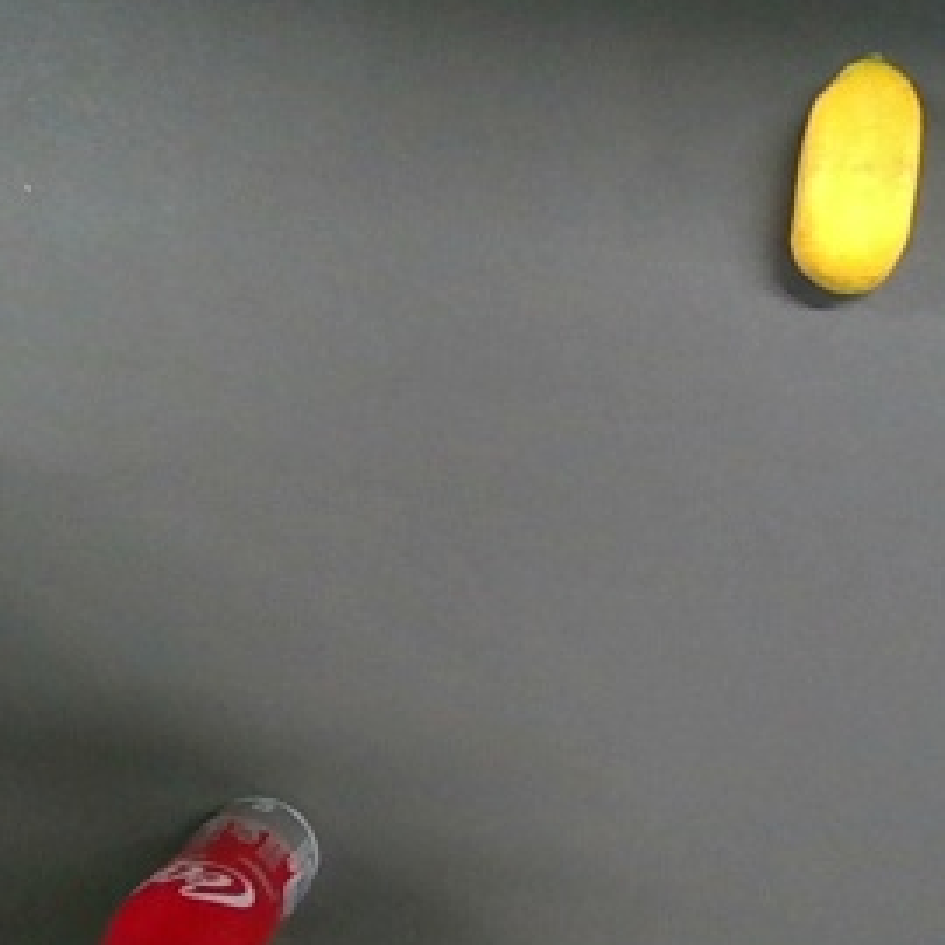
After exchanging the two side halves of this picture, would the left half contain the yellow lemon? Return JSON.
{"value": "yes"}

Which half, top or bottom, does the yellow lemon occupy after the frame is given a three-quarter turn clockwise? Return JSON.
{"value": "top"}

